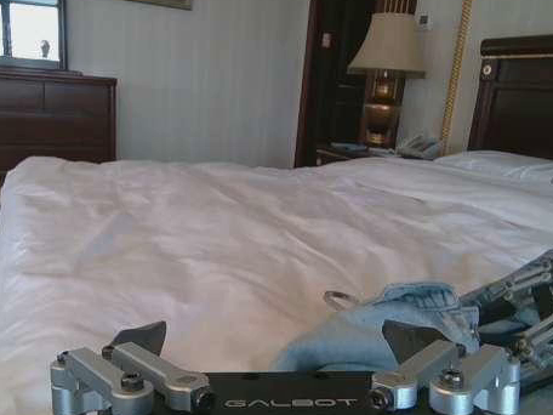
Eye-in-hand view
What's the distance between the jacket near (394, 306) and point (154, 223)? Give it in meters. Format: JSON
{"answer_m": 0.581}
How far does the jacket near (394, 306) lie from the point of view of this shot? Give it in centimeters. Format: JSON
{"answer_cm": 41.9}
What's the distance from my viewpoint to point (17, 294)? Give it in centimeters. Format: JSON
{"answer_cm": 55.1}
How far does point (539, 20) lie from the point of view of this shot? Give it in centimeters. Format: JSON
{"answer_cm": 220.0}
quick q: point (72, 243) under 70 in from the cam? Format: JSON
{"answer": true}
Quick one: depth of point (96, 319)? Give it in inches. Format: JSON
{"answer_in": 19.1}
